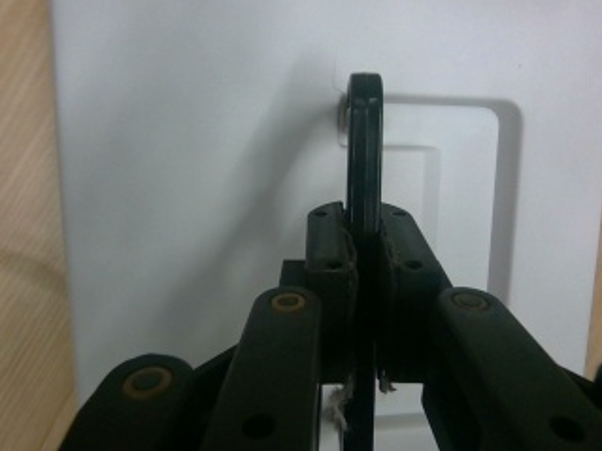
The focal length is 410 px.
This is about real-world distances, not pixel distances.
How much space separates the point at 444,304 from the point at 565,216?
0.133 m

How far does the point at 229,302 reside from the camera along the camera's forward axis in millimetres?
166

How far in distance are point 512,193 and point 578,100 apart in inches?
1.87

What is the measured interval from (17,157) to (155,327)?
0.267ft

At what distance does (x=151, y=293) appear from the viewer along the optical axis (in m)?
0.164

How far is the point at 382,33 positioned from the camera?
157mm

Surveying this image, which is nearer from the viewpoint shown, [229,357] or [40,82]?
[229,357]

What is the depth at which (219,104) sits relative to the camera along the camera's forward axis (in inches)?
6.22

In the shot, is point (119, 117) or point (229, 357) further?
point (119, 117)

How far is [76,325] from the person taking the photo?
0.162 metres

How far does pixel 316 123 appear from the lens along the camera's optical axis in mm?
161

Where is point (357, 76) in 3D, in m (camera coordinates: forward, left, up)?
(0.094, -0.013, 0.034)

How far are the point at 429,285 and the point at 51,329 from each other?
0.151 m

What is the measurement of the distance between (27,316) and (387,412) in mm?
150

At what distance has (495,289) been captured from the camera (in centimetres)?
17.2

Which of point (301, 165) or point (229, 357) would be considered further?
point (301, 165)

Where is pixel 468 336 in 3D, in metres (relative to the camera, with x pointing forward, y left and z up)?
(0.063, -0.027, -0.018)

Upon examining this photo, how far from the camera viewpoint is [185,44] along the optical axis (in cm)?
15.5

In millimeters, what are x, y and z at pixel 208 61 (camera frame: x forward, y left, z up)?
(156, 35, 62)

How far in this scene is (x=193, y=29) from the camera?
154 millimetres

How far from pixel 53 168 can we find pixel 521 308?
0.198 m
